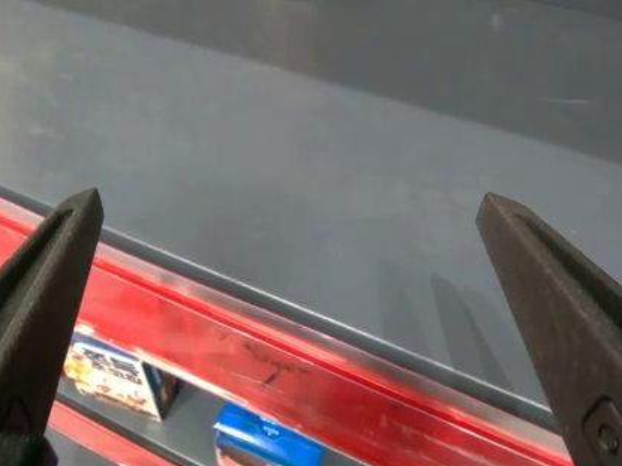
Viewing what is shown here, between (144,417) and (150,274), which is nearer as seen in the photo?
(150,274)

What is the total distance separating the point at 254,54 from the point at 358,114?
7.2 centimetres

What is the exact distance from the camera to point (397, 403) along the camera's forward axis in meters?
0.164

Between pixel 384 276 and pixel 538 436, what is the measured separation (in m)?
0.067

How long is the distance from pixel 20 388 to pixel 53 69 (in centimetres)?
22.0

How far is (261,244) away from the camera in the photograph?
18.4 centimetres

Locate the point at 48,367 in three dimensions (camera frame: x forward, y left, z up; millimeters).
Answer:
(86, 49, -25)

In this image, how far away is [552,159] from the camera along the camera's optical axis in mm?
229

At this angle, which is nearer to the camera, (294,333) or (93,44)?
(294,333)

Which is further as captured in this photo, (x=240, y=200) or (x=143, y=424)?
(x=143, y=424)

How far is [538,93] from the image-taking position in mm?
260

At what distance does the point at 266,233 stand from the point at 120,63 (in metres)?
0.140

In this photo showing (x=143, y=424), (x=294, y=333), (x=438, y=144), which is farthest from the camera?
(x=143, y=424)

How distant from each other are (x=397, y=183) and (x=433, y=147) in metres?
0.030

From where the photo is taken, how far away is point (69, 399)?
51.5cm

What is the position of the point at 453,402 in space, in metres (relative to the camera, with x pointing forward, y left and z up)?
(0.158, -0.044, -0.053)

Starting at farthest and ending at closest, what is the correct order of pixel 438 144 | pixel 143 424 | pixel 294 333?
pixel 143 424, pixel 438 144, pixel 294 333

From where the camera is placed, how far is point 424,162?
8.63 inches

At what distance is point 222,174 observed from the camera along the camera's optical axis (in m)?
0.205

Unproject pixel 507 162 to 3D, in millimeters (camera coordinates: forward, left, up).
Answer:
(224, -86, 31)

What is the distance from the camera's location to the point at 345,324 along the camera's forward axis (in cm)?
16.6

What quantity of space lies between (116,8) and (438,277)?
0.248 meters

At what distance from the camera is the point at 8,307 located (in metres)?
0.081
